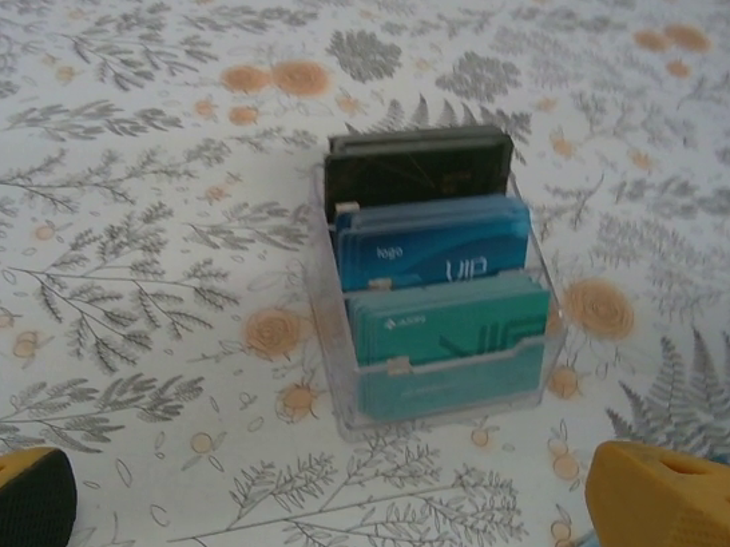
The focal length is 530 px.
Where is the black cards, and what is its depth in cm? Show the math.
Location: (421, 169)
Edges: (324, 181), (511, 148)
Size in pixels = √((511 − 324)² + (181 − 148)²) = 190 px
Real size ≈ 9.4 cm
Depth = focal length × real size ÷ size in pixels = 530 × 9.4 ÷ 190 = 26.2 cm
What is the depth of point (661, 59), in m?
0.444
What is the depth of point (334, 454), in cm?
24.5
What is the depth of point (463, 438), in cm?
25.5
